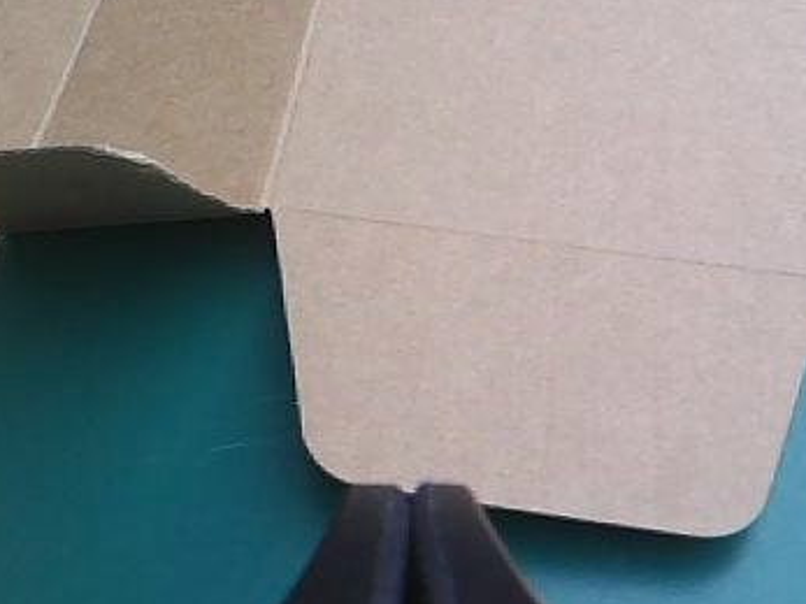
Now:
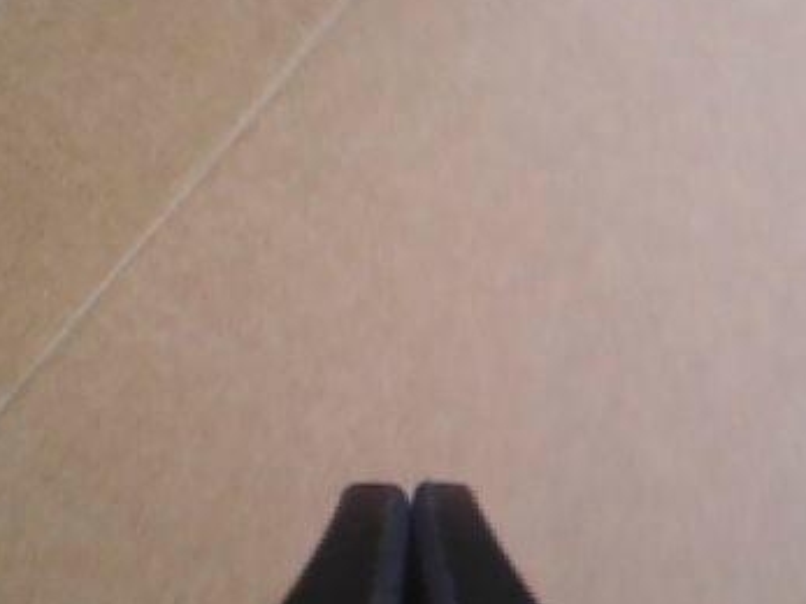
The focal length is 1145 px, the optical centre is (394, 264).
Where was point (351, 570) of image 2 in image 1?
on the gripper
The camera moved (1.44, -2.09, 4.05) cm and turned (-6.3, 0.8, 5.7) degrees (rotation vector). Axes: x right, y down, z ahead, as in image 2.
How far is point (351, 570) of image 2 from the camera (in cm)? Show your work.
In image 1: it moves with the camera, so can't triangulate
Estimated depth: about 9.7 cm
